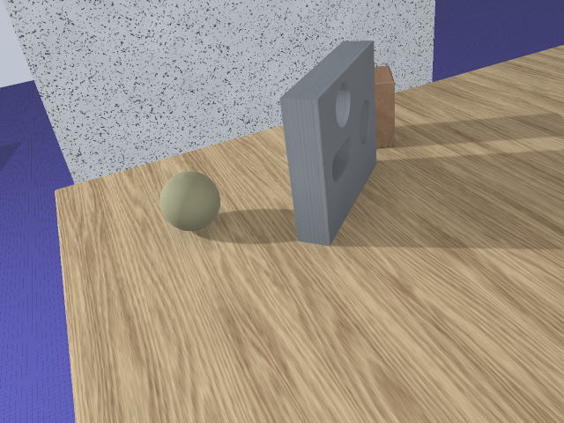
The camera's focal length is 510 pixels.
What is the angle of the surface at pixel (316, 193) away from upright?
About 0°.
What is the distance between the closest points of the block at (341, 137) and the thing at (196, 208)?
About 5.9 cm.
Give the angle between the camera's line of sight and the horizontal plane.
About 32°.
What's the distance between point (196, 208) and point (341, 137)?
About 10.8 cm.
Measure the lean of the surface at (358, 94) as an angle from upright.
About 0°.
